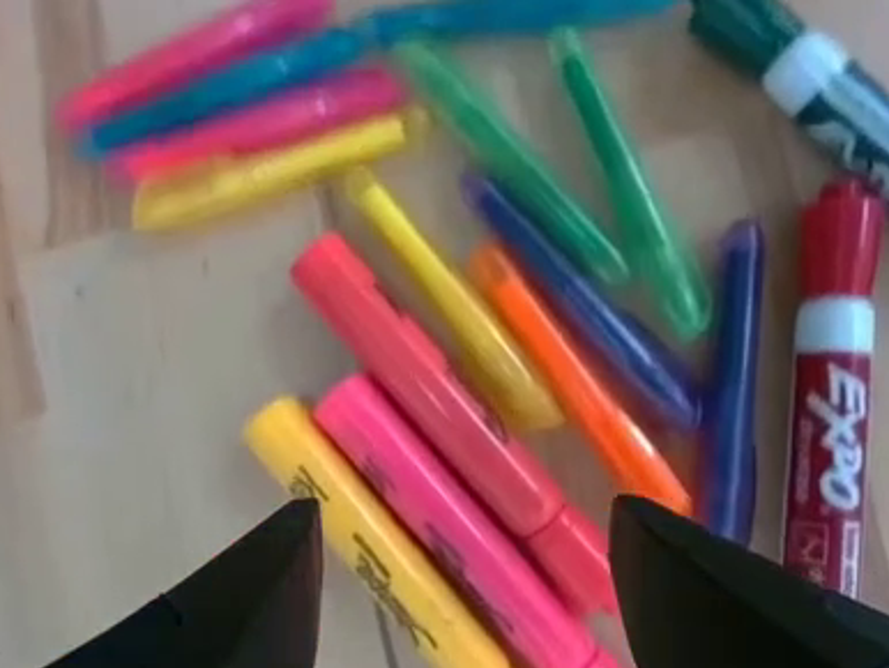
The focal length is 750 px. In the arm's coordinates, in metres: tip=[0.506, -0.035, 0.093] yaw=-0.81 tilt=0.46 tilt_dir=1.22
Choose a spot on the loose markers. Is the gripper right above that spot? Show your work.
Loose markers: at (461, 461)
Where the gripper would land: (520, 500)
Gap right in the image ≈ -0.014 m
Gap up in the image ≈ 0.010 m
Image right, in the arm's axes = (cos(yaw), sin(yaw)) = (cos(-0.81), sin(-0.81)) = (0.689, -0.724)
Image up, in the arm's axes = (-sin(yaw), cos(yaw)) = (0.724, 0.689)
Move = gap right · image right + gap up · image up = -0.014 · (0.689, -0.724) + 0.010 · (0.724, 0.689) = (-0.002, 0.017) m
Target = tip + move = (0.506, -0.035) + (-0.002, 0.017) = (0.504, -0.018) m
Length of the move = √((-0.002)² + 0.017²) = 0.017 m
Lined up (within 0.02 m)? 0.017 < 0.02, so yes
